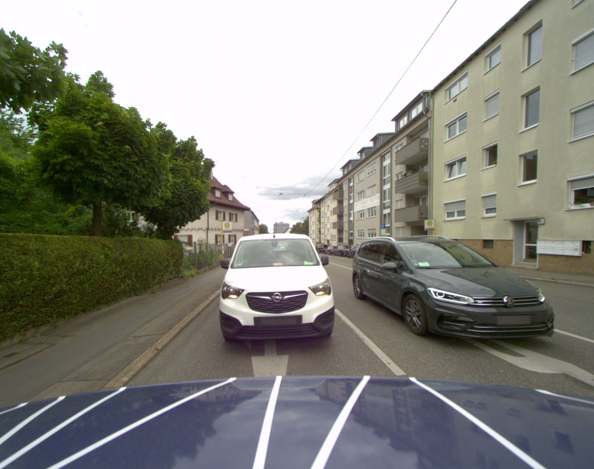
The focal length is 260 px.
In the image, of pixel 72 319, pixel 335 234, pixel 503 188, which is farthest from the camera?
pixel 335 234

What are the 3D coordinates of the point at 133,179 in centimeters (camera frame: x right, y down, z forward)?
(-365, -122, 560)

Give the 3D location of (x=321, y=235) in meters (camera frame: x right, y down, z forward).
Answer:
(6.31, 0.26, 70.00)

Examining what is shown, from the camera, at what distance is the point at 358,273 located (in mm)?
6730

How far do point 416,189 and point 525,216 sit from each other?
975cm

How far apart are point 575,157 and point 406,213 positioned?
12174 millimetres

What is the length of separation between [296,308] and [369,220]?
3349 centimetres

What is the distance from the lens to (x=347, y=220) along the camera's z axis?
149 ft

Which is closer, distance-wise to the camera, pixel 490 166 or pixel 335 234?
pixel 490 166

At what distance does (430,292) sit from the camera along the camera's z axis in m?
4.07

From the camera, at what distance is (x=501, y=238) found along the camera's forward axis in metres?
15.5

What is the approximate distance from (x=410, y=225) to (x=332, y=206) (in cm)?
3129

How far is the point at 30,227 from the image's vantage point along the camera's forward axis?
321 inches

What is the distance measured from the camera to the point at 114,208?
5855 millimetres

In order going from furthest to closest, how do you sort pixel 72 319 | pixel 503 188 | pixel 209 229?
pixel 209 229
pixel 503 188
pixel 72 319

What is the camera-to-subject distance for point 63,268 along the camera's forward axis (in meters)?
4.25

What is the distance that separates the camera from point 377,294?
5.62 m

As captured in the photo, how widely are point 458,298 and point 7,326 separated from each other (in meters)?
6.40

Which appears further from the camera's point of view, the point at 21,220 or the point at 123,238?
the point at 123,238

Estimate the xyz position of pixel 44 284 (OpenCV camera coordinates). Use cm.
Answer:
(-405, 80, 386)

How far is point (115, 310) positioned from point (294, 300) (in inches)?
200

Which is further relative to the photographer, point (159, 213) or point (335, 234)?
point (335, 234)

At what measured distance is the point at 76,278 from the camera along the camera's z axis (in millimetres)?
4511
